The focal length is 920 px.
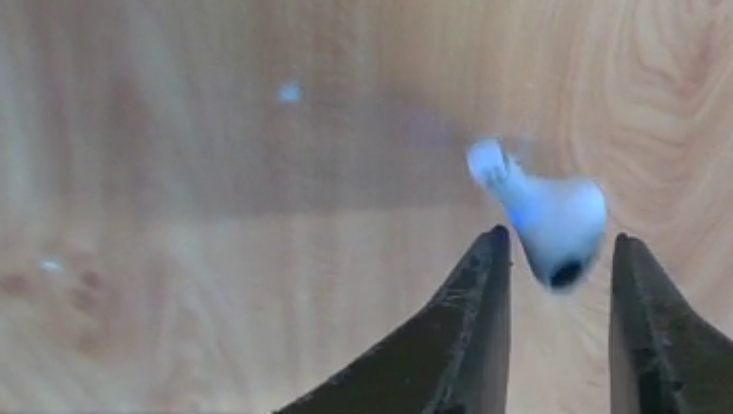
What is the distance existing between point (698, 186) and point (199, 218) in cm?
8.8

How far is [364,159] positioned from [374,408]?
75 millimetres

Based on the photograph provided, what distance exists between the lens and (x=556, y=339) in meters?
0.194

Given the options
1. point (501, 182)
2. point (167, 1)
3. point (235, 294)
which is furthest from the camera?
point (235, 294)

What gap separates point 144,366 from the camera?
185 millimetres

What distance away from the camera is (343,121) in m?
0.145

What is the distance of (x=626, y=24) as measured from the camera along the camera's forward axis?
136 millimetres

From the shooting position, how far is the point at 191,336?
18.0cm

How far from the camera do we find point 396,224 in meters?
0.164

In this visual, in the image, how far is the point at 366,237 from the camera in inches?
6.51

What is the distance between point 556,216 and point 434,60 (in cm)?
3.2

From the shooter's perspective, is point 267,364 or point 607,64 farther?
point 267,364

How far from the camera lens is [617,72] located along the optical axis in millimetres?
143

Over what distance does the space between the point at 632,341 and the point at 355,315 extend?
8.9 cm

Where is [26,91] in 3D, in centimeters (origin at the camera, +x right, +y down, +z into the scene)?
(-4.5, -1.6, 13.7)

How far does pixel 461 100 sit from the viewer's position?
0.144 meters

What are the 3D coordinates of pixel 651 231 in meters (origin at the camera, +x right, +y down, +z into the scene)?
(0.055, 0.005, 0.172)

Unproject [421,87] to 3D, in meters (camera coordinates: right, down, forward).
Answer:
(0.009, -0.018, 0.142)

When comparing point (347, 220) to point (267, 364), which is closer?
point (347, 220)

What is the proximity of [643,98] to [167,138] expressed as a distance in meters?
0.075

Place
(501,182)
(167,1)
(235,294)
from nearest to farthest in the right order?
1. (167,1)
2. (501,182)
3. (235,294)

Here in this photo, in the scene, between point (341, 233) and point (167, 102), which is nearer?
point (167, 102)
